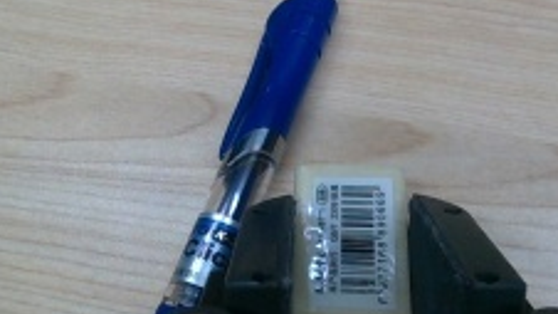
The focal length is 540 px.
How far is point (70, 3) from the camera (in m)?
0.152
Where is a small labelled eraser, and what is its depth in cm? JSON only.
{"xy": [351, 297], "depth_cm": 9.0}
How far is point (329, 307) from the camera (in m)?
0.098
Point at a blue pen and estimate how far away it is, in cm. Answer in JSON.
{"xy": [299, 18], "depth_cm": 13.1}
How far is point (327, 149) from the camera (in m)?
0.127
